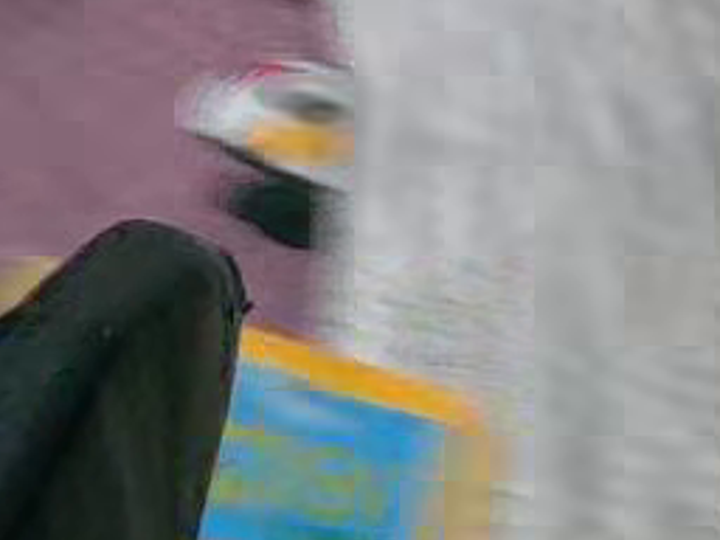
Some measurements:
Prompt: Tell me if the spot at (12,94) is beyond 0.2 metres from the camera.
A: Yes
B: No
Response: A

Prompt: depth from camera for the spot at (293,279)
A: 0.462 metres
B: 0.280 metres
C: 0.170 metres
Response: A

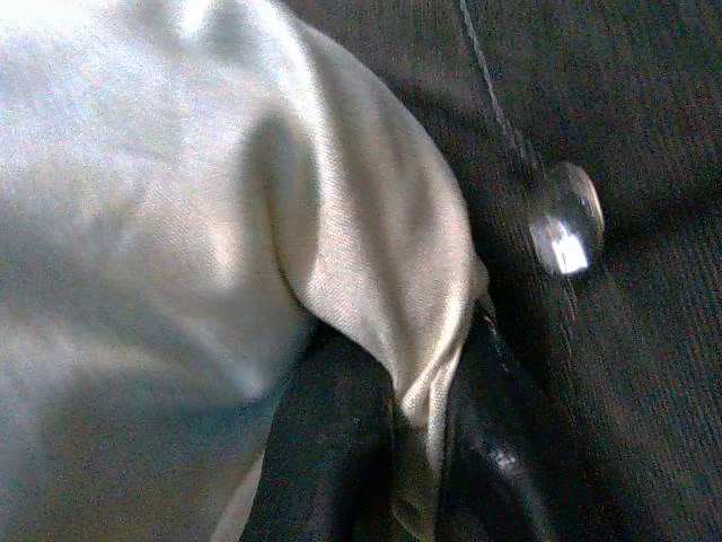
Prompt: Tell me if the spot at (191,347) is beyond 0.038 metres from the camera.
A: No
B: Yes
Response: B

Prompt: depth from camera for the spot at (168,209)
A: 0.029 metres
B: 0.064 metres
C: 0.139 metres
D: 0.305 metres
Response: B

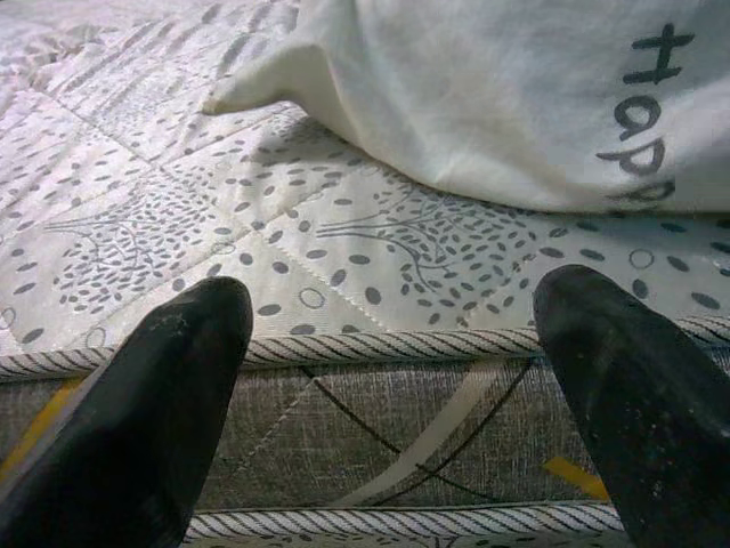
Prompt: Tell me if the spot at (684,232) is beyond 0.12 metres from the camera.
A: No
B: Yes
Response: B

Prompt: depth from camera for the spot at (290,320)
A: 0.348 metres
B: 0.711 metres
C: 0.084 metres
D: 0.171 metres
Response: D

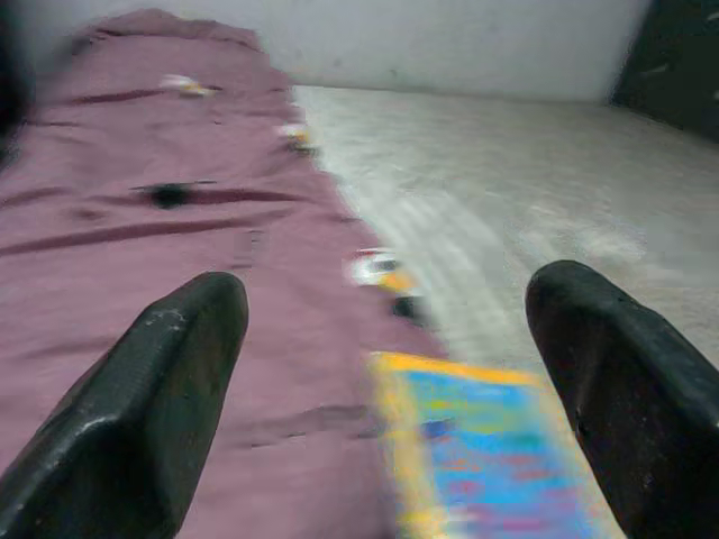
Prompt: Tell me if the spot at (644,255) is beyond 0.3 metres from the camera.
A: No
B: Yes
Response: B

Prompt: depth from camera for the spot at (102,85)
A: 0.883 metres
B: 0.434 metres
Response: A

